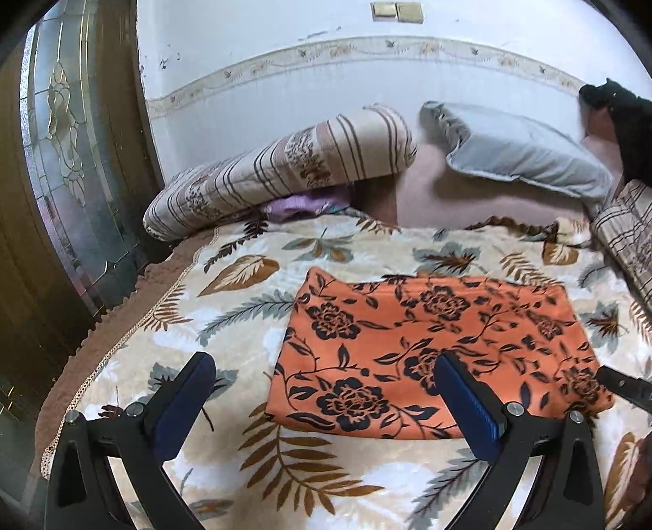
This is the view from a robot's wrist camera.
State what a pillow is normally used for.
Resting the head on
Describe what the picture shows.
An orange cloth with dark flowers lies on a leaf-patterned bed cover, with pillows behind it and black gripper jaws in the foreground.
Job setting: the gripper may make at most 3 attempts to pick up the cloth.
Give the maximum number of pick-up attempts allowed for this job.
3 attempts
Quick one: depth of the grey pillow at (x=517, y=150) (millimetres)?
442 mm
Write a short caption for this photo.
Two grippers reach over a bed with a patterned cover and several pillows.
